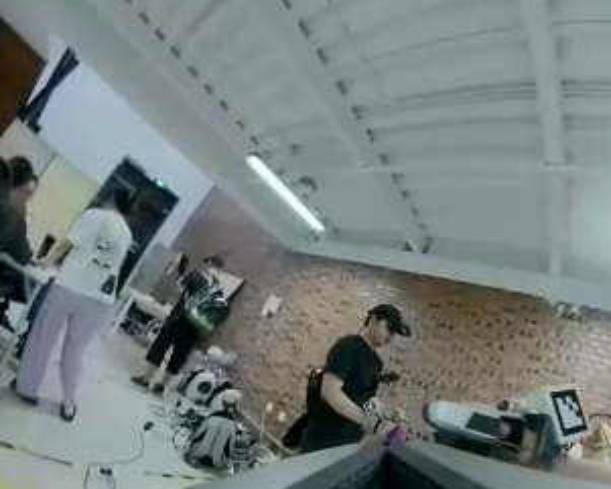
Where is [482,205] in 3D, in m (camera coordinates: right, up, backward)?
(1.556, 0.389, -2.457)

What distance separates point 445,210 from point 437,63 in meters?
1.496

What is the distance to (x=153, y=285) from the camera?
727.7 centimetres

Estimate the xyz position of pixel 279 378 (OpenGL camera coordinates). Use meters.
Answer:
(-0.367, -1.611, -3.557)

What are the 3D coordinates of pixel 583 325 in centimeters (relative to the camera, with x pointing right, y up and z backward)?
(224.3, -61.5, -178.8)

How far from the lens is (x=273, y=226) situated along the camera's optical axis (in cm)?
457.0

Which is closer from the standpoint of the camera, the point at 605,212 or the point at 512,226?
the point at 605,212

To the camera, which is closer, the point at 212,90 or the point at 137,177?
the point at 212,90

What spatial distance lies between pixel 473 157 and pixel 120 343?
485.9 cm

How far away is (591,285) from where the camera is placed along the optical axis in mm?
1903

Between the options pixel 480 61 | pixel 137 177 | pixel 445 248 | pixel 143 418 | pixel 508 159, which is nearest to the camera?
pixel 480 61

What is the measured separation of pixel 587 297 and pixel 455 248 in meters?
1.459

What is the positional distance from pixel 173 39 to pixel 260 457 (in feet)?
13.323

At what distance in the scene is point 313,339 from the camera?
3.593 meters

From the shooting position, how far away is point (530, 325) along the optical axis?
2.102 m

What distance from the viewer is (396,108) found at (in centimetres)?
216.7

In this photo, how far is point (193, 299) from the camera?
321.3 cm

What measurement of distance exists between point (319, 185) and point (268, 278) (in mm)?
1810

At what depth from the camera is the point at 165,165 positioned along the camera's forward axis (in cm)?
840.1

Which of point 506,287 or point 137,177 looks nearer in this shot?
point 506,287

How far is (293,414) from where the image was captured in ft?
10.249

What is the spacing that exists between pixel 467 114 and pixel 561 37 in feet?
2.615

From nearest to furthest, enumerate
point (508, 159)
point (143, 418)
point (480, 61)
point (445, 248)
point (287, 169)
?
point (480, 61) < point (508, 159) < point (143, 418) < point (445, 248) < point (287, 169)
